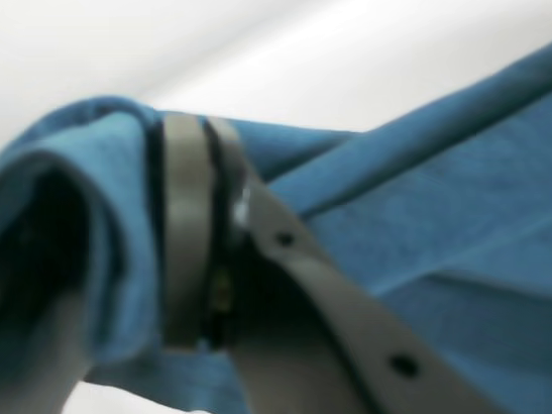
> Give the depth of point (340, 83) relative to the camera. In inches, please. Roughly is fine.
Approx. 20 inches
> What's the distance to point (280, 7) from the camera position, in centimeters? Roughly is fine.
Approx. 57 centimeters
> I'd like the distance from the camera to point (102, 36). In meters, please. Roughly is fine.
Approx. 0.50 meters
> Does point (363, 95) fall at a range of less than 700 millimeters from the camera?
Yes
